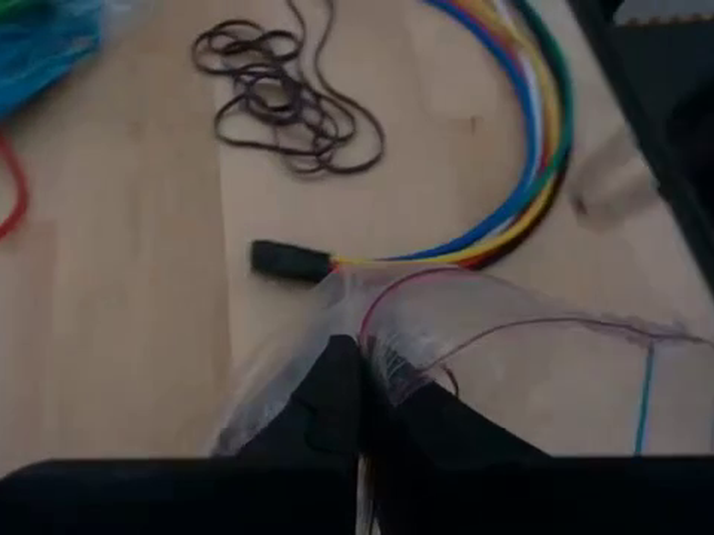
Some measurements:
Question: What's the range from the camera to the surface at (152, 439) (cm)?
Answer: approx. 20.3 cm

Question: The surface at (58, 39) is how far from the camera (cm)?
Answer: approx. 26.7 cm

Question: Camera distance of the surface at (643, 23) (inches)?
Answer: approx. 13.7 in

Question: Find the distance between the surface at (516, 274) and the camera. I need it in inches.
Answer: approx. 10.1 in

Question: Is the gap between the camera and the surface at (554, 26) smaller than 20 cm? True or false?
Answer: false

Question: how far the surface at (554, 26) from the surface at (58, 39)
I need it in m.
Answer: approx. 0.317 m

